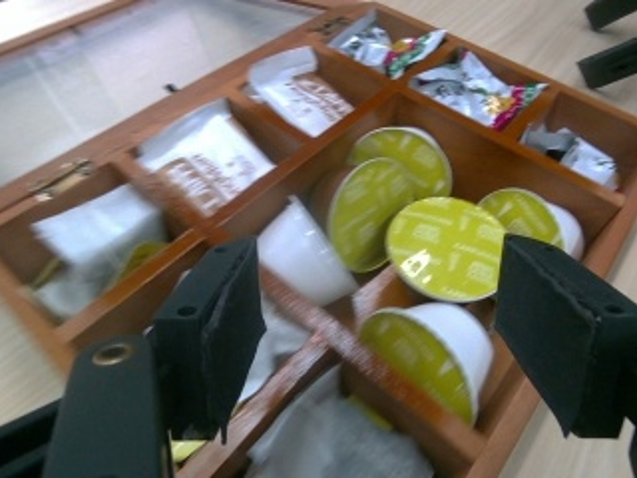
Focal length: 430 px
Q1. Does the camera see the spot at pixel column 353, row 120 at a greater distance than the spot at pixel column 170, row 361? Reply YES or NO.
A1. YES.

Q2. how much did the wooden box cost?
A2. i can't tell the price of the box from a photo.

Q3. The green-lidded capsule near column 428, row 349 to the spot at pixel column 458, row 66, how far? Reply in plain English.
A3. Approximately 18 centimeters.

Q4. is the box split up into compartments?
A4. yes, it is

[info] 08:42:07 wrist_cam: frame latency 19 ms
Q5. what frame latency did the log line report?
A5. 19 ms

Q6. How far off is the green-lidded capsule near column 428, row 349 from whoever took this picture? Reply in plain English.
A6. Roughly 14 centimeters.

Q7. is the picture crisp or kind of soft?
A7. kind of soft and blurry

